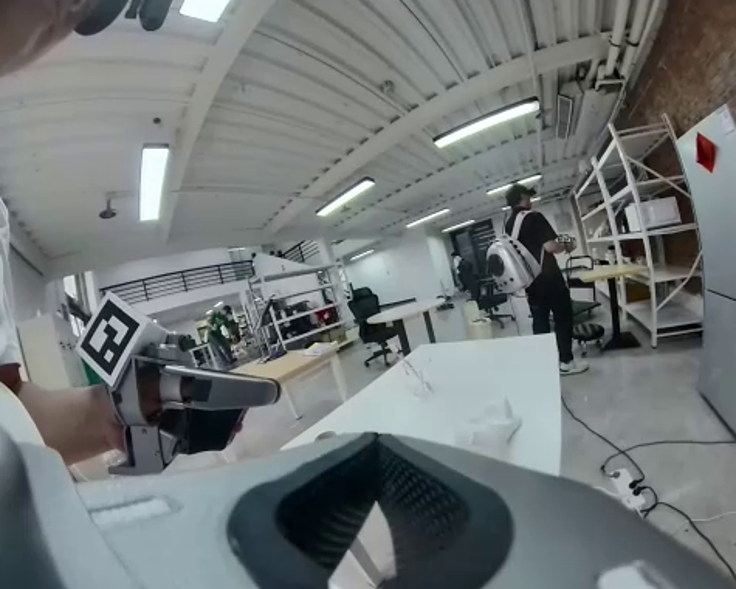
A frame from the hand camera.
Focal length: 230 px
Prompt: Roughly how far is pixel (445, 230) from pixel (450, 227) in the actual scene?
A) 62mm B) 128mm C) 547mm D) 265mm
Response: B) 128mm

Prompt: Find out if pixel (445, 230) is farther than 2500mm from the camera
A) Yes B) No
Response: A) Yes

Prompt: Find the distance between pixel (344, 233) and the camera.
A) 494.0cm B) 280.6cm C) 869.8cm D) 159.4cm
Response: A) 494.0cm

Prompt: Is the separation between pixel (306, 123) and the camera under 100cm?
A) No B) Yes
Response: A) No

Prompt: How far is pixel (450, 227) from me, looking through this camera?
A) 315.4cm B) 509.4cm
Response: B) 509.4cm

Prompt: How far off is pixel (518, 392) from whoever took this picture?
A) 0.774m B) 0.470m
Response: B) 0.470m

